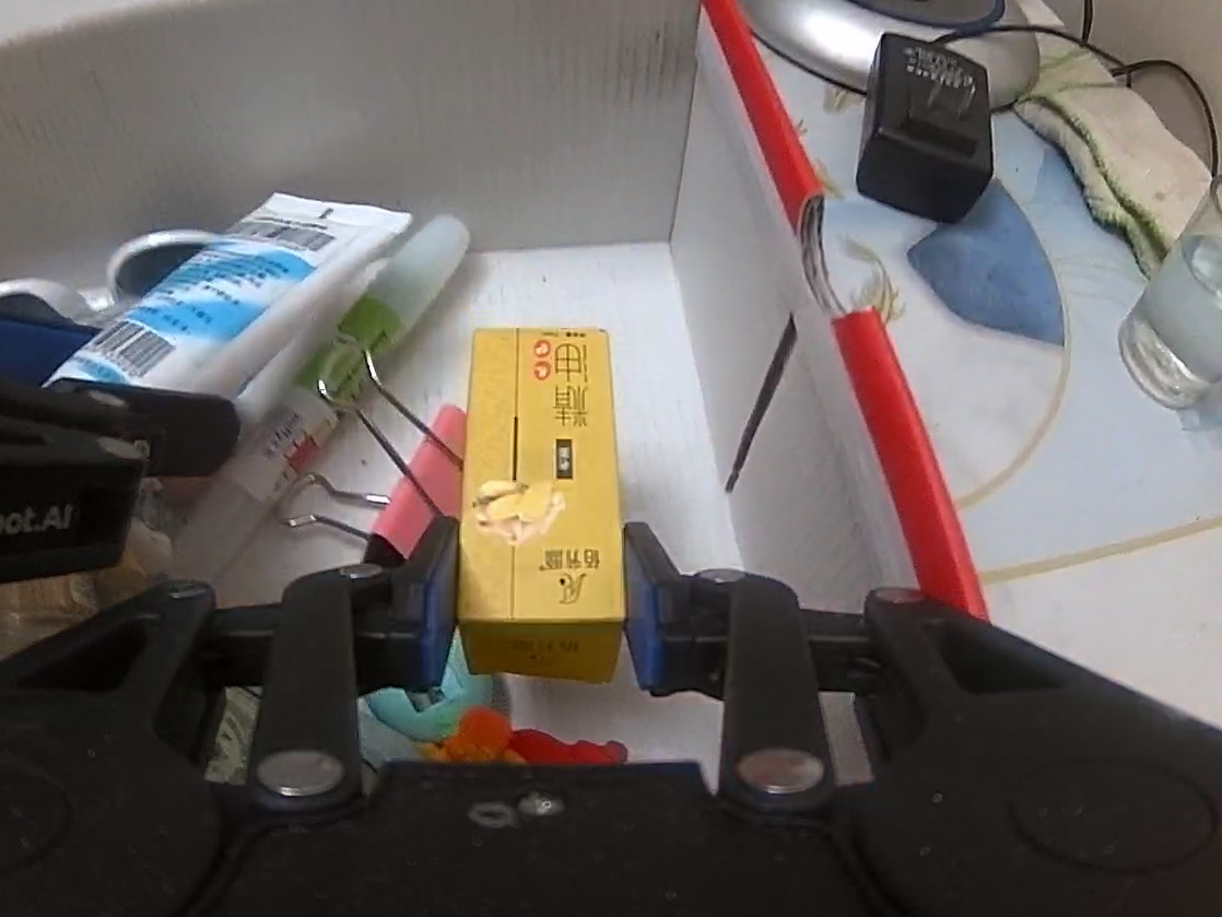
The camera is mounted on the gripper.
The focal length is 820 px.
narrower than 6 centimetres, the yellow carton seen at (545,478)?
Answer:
Yep.
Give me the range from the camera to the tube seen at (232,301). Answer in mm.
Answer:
185 millimetres.
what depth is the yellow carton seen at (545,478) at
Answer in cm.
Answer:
15 centimetres.
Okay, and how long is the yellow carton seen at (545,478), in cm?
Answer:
7 centimetres.
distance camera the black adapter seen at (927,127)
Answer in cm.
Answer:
28 centimetres.
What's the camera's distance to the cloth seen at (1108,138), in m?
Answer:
0.32 metres.
